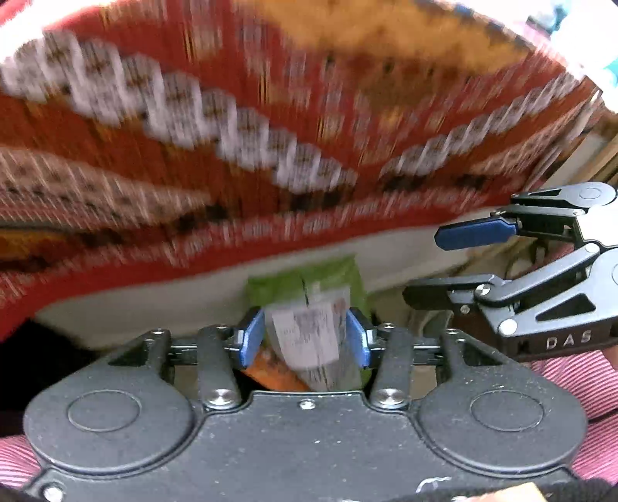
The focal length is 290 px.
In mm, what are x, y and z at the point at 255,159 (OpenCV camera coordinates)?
(-34, -56, 181)

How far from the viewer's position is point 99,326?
1.534 feet

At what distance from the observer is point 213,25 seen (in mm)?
96

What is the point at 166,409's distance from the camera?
0.05 metres

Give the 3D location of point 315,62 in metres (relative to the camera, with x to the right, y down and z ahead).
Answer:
(0.004, -0.096, 0.130)

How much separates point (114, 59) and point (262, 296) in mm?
394

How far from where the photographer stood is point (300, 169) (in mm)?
204

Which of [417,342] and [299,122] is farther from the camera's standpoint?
[299,122]

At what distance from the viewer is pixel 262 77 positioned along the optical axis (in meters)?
0.13

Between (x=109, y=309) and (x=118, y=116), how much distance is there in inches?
17.24

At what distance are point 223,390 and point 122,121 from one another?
0.455 feet

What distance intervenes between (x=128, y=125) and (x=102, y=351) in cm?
67.7

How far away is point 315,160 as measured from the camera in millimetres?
199

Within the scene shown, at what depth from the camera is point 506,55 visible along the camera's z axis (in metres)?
0.14

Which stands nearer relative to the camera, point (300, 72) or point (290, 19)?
point (290, 19)

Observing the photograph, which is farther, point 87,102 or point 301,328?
point 301,328

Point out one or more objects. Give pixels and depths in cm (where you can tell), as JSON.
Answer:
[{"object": "green packet", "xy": [309, 286], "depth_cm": 43.9}, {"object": "orange wrapper", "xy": [276, 377]}, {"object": "blurred red patterned cloth", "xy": [270, 128], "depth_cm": 16.2}]

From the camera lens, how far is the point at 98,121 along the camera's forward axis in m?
0.11
